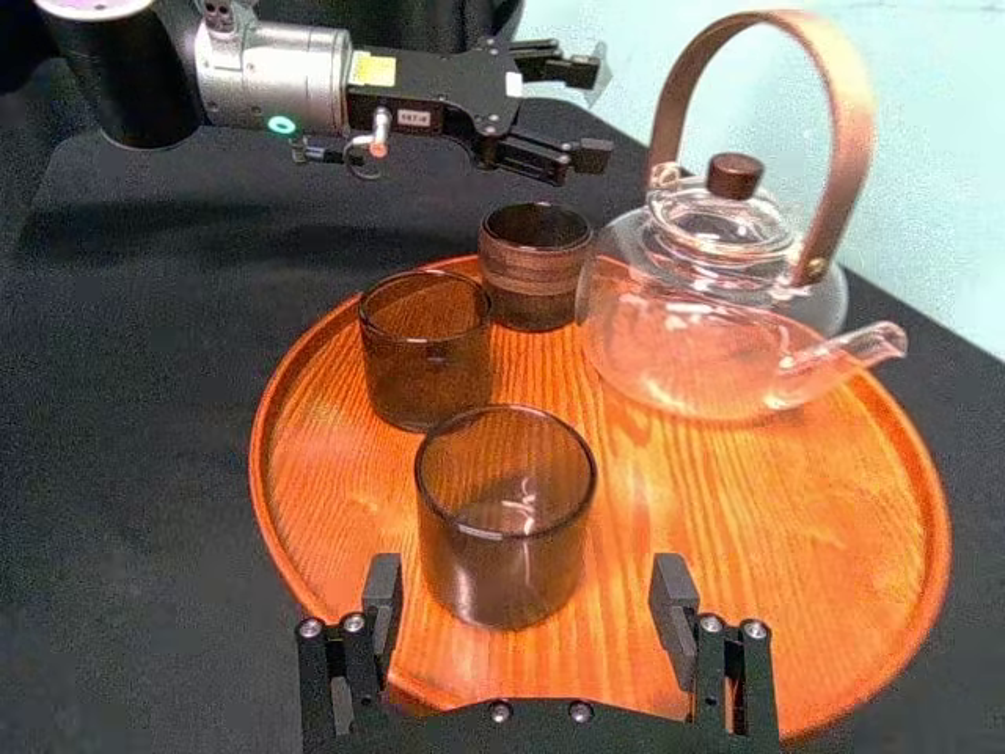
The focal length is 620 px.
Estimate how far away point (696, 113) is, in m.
0.623
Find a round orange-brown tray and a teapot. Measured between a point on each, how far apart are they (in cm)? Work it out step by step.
Round orange-brown tray: at (807, 522), depth: about 28.1 cm
Teapot: at (710, 307), depth: about 29.8 cm
Offset in the image plane: about 10.8 cm
Depth offset = 29.8 - 28.1 = 1.7 cm
Straight-line distance = sqrt(offset in the image plane^2 + depth offset^2) = sqrt(10.8^2 + 1.7^2) = 10.9 cm
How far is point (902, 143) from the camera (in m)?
0.435
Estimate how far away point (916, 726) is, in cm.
21.6
